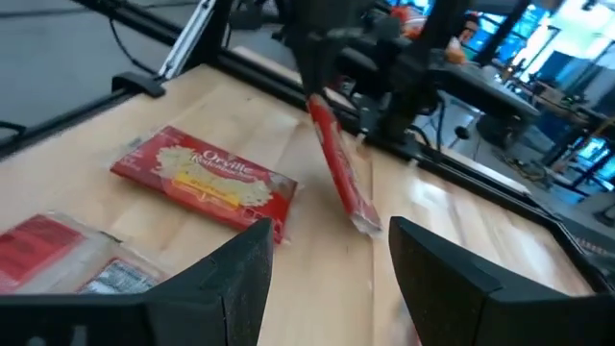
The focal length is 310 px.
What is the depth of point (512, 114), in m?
0.834
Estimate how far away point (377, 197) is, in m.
0.437
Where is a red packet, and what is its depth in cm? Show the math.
Position in the image: (206, 178)
Endpoints: (137, 148), (286, 213)
Span in the image = √((286 - 137)² + (213 - 148)²) = 163 px
Real span ≈ 15.4 cm
Depth = focal length · real span / span in the image = 310 · 15.4 / 163 = 29.3 cm
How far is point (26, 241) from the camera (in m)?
0.192
